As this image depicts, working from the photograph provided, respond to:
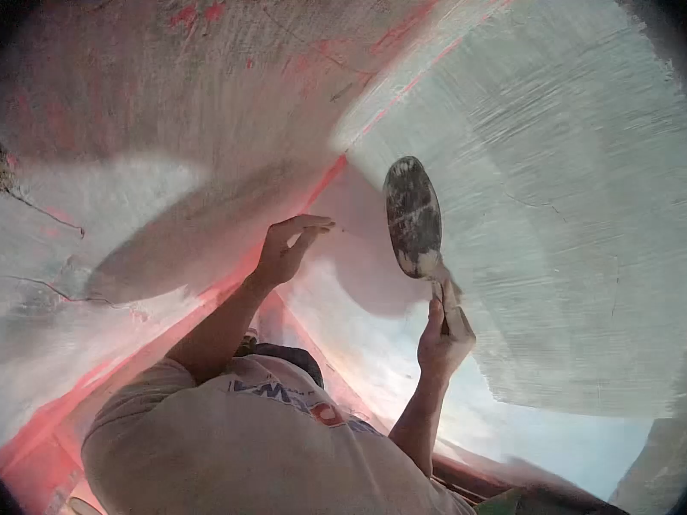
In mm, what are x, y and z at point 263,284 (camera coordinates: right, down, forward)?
(-125, 42, 396)

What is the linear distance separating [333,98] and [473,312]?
1.266ft

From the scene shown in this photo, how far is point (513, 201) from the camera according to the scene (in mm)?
256

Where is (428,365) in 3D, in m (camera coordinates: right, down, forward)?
(0.129, 0.163, 0.363)

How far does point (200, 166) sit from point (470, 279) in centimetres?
38.4

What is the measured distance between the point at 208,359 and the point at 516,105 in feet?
1.756

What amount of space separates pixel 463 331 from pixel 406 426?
7.90 inches

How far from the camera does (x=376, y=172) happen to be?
1.339ft

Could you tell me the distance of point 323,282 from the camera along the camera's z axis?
33.30 inches

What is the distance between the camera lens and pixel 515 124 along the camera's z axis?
0.204 m

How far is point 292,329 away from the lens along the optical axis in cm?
147.3

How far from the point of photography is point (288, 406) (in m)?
0.249

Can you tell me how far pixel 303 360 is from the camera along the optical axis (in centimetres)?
59.3

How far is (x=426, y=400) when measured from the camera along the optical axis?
362mm

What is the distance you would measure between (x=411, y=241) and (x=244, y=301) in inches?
10.59

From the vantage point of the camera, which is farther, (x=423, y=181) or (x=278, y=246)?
(x=278, y=246)

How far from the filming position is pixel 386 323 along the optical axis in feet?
2.327

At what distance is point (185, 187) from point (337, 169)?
32.0 cm

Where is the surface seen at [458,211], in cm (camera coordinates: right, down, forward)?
(15.5, -6.3, 32.9)
